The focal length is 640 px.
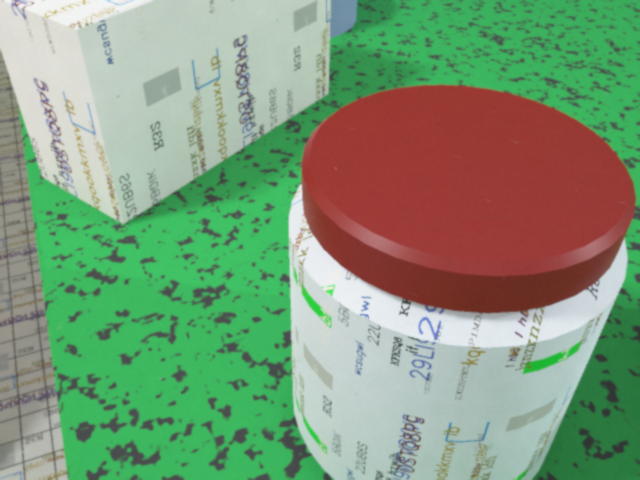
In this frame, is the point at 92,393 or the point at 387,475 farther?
the point at 92,393

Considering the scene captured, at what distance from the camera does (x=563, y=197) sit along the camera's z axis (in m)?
0.148

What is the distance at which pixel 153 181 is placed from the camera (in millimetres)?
306

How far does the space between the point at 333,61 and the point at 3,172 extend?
1615 mm

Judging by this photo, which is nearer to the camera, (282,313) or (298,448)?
(298,448)

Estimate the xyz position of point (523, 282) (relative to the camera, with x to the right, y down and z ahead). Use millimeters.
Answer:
(42, 9, 133)

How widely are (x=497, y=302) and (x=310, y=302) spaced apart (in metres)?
0.048

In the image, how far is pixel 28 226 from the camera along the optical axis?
5.279ft

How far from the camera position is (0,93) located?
2.130 metres

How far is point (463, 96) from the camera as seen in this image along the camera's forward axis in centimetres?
18.4

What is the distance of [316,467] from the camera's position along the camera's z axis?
8.23 inches

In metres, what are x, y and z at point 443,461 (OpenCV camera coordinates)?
(0.033, 0.059, 0.170)

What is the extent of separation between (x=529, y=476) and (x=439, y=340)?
3.21 inches

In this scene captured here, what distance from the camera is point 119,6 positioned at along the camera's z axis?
25.6 cm

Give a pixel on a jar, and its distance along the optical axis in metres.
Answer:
[449, 281], 0.133 metres

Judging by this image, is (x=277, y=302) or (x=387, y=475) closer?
(x=387, y=475)

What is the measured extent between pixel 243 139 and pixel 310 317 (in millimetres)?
202

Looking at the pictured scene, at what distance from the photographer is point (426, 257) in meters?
0.133
